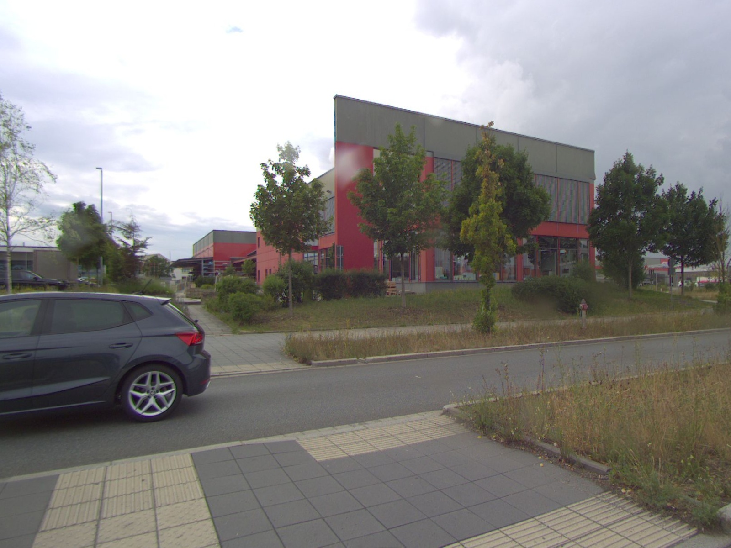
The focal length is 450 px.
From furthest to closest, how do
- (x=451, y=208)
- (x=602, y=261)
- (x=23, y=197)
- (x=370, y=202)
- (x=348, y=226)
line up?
(x=602, y=261)
(x=348, y=226)
(x=451, y=208)
(x=370, y=202)
(x=23, y=197)

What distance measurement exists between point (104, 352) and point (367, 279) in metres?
20.7

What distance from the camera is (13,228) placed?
14.2 m

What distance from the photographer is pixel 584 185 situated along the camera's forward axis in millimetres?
36472

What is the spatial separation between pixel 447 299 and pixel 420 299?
158 centimetres

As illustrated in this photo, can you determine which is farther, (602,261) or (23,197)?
(602,261)

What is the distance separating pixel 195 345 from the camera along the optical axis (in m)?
5.35

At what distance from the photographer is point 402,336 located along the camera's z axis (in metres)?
12.8

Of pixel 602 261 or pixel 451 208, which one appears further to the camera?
pixel 602 261

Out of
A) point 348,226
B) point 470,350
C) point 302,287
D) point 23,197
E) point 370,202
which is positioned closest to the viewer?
point 470,350

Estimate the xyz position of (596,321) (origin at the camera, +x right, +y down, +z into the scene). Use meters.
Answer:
(7.97, 1.57, 15.07)

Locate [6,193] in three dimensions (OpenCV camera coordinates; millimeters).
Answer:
(-10313, -2227, 13518)

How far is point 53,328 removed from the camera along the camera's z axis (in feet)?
15.4

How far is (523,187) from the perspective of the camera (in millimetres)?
19899

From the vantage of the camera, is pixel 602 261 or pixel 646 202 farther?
pixel 602 261

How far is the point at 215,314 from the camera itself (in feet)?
18.5

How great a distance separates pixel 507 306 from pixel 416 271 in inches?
345

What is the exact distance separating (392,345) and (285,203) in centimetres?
808

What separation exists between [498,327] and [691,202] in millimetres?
27766

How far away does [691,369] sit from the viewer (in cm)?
688

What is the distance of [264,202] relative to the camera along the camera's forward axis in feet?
55.4

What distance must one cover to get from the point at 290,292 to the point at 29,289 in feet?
38.4

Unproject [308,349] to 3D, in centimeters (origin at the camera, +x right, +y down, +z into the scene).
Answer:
(-117, 150, 941)
